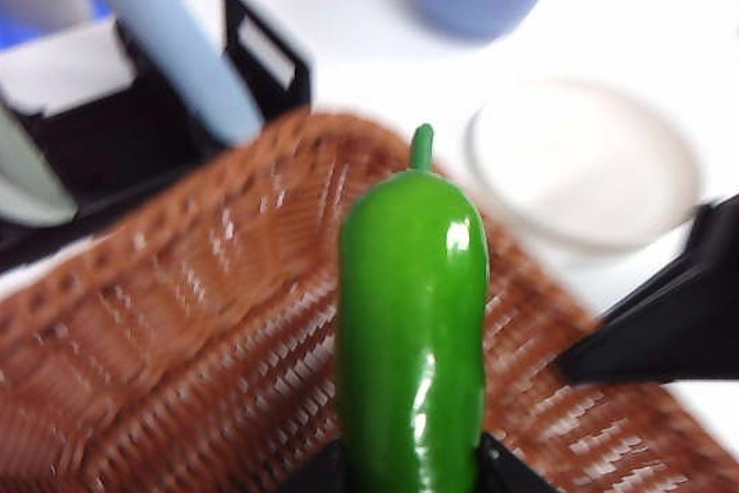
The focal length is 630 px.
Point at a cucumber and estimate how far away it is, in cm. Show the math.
Pixel: (414, 413)
Endpoints: (337, 394), (484, 392)
Size in the image = √((484 − 337)² + (394 − 392)²) = 147 px
Real size ≈ 2.6 cm
Distance from the camera = focal length × real size ÷ size in the image = 630 × 2.6 ÷ 147 = 11.1 cm
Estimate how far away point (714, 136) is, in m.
0.601
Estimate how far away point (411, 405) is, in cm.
10.4
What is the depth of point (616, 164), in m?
0.553
